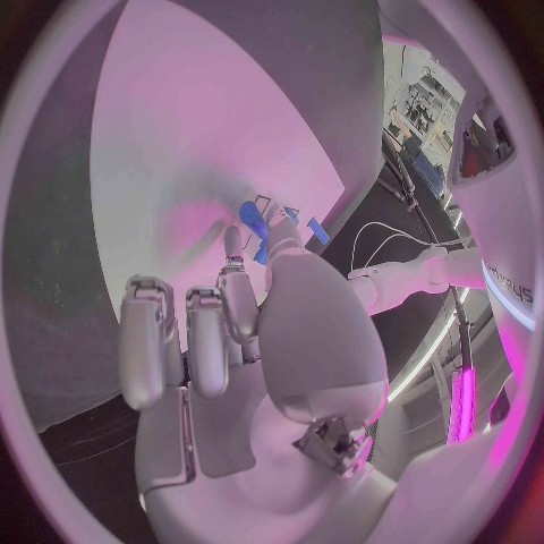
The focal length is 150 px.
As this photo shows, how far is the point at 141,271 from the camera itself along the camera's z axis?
0.097 metres

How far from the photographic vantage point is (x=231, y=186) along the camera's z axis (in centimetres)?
11.3

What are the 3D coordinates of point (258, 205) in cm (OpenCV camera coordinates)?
(-0.8, -4.8, 13.4)

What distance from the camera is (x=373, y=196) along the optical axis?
597 millimetres

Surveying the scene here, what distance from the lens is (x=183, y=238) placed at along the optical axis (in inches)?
4.40

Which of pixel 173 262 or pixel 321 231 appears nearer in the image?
pixel 173 262

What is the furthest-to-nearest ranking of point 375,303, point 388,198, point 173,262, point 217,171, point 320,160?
1. point 388,198
2. point 375,303
3. point 320,160
4. point 173,262
5. point 217,171

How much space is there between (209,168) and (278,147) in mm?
63

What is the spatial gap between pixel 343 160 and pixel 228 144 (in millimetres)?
220

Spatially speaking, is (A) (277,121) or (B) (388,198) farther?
(B) (388,198)

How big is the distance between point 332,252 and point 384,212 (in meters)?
0.313

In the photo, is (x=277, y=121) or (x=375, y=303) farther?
(x=375, y=303)

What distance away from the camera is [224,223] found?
5.35 inches

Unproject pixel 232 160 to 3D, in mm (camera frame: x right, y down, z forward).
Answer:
(-25, -64, 97)

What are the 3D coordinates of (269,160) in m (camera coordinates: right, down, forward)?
(0.002, -0.077, 0.120)

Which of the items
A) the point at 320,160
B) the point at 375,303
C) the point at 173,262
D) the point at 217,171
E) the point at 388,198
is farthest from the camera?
the point at 388,198

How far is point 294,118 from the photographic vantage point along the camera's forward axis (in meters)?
0.104

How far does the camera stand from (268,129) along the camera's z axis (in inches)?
3.83

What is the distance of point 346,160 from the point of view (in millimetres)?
221

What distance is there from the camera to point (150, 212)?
0.077 meters

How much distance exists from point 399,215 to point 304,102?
74.2 cm

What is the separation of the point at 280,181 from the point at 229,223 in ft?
0.207

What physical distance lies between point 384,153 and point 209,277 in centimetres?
80.2
